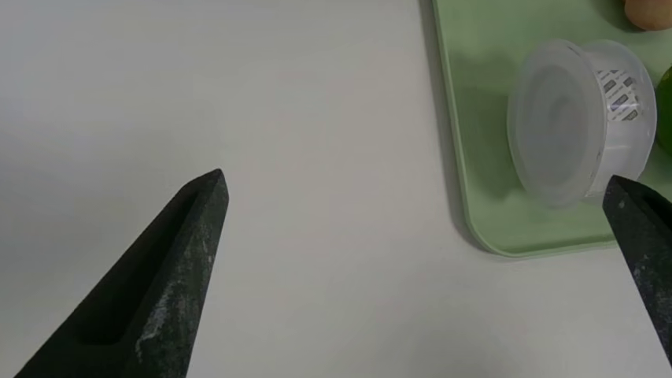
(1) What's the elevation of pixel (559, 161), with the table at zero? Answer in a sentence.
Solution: Measured up from the table, pixel (559, 161) is at 5.7 cm.
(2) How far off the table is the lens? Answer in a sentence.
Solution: The lens's height over the table is 32.5 cm.
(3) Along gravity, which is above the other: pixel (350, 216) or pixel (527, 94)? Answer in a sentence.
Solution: The one that's higher is pixel (527, 94).
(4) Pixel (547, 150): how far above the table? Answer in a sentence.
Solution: Measured up from the table, pixel (547, 150) is at 4.6 cm.
